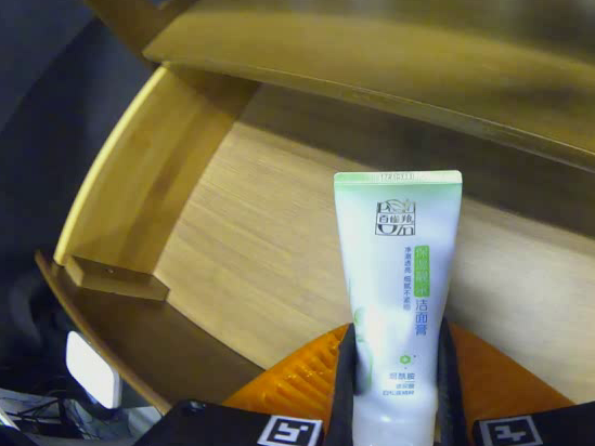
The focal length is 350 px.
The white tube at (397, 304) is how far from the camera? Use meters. 0.117 meters
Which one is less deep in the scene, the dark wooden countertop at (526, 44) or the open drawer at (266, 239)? the dark wooden countertop
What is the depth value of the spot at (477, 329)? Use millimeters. 195 millimeters
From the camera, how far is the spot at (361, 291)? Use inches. 4.7 inches
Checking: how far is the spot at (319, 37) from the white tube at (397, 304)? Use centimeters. 14.7 centimeters
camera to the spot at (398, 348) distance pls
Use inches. 4.8 inches
